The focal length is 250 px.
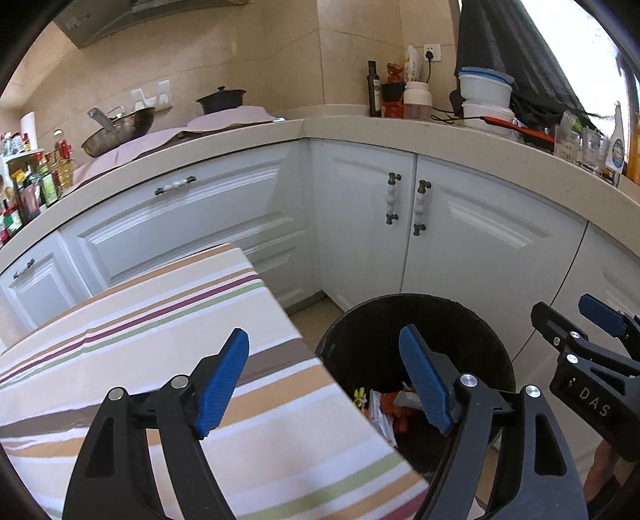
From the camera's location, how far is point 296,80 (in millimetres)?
771

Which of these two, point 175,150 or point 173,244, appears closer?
point 175,150

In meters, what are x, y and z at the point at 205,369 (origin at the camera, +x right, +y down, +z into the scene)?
(-0.044, 0.038, 0.078)

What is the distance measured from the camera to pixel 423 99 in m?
0.666

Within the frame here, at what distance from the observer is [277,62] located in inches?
32.15

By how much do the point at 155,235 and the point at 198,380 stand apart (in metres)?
0.666

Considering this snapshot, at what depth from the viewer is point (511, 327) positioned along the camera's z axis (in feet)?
1.174

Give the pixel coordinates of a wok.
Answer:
(120, 132)

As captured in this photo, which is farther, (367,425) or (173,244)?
(173,244)

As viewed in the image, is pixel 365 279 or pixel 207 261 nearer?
pixel 207 261

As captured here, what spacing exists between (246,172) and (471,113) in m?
0.698

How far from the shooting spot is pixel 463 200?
0.373 m

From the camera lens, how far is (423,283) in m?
0.540

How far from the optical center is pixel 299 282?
0.970 meters

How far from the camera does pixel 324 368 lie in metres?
0.202

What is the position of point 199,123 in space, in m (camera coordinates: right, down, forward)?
(-0.393, -0.458, 0.598)

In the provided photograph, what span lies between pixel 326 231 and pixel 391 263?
0.959 ft

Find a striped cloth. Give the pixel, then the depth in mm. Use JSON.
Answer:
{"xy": [180, 340], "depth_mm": 229}

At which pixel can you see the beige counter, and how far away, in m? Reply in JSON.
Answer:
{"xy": [460, 140], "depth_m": 0.301}

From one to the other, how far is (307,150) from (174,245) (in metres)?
0.499
